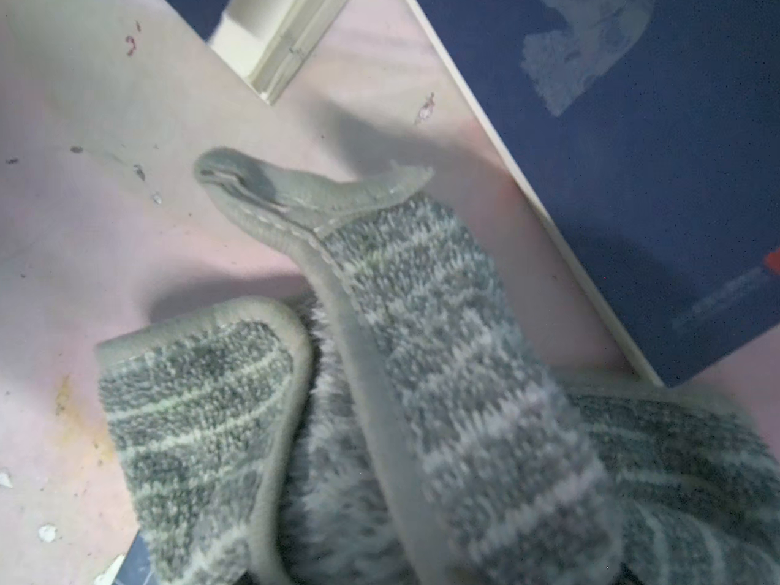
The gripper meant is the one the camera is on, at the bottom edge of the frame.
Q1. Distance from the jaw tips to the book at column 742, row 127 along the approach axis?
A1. In the gripper's forward direction, the gap from the tips to the book at column 742, row 127 measures 5.2 cm.

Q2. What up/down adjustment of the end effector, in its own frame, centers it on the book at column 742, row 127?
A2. The up/down move of the end effector in its own frame that lines it up with the book at column 742, row 127 is 8.6 cm up.

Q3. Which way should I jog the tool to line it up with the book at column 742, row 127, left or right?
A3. To line up with the book at column 742, row 127, the gripper must shift right.

